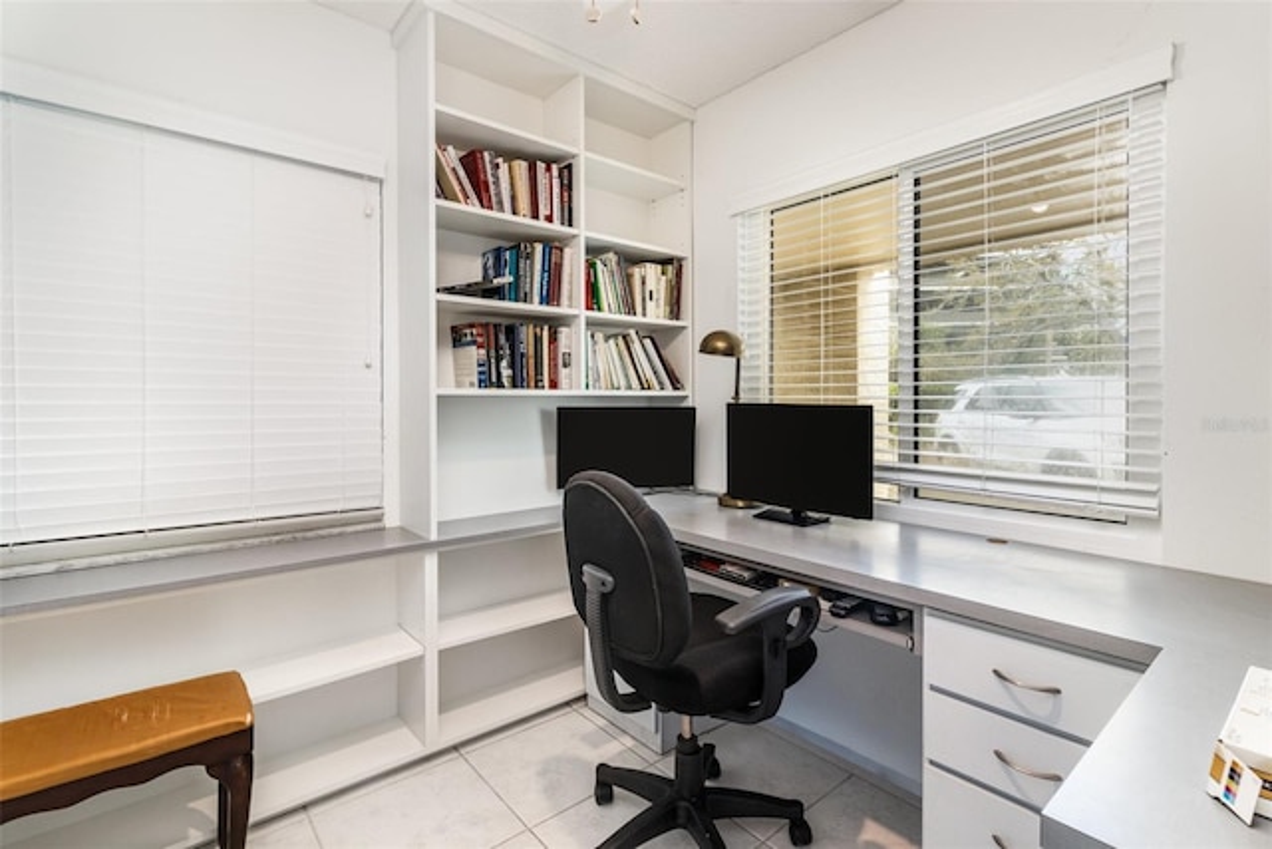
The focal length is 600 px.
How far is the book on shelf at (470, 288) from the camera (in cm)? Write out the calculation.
Opposite edges: (438, 292), (512, 280)
Physical size ≈ 28.1 cm
Size in the image = √((512 - 438)² + (292 - 280)²) = 75 px
Distance from the camera = focal length × physical size / size in the image = 600 × 28.1 / 75 = 224.8 cm
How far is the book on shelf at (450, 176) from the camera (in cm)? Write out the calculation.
Opposite edges: (439, 145), (459, 204)
Physical size ≈ 22.4 cm
Size in the image = √((459 - 439)² + (204 - 145)²) = 62 px
Distance from the camera = focal length × physical size / size in the image = 600 × 22.4 / 62 = 216.8 cm
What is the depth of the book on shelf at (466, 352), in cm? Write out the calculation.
Opposite edges: (466, 324), (466, 388)
Physical size ≈ 24.4 cm
Size in the image = 388 - 324 = 64 px
Distance from the camera = focal length × physical size / size in the image = 600 × 24.4 / 64 = 228.8 cm
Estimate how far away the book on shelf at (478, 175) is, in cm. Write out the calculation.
Opposite edges: (473, 149), (482, 207)
Physical size ≈ 22.3 cm
Size in the image = √((482 - 473)² + (207 - 149)²) = 59 px
Distance from the camera = focal length × physical size / size in the image = 600 × 22.3 / 59 = 226.8 cm
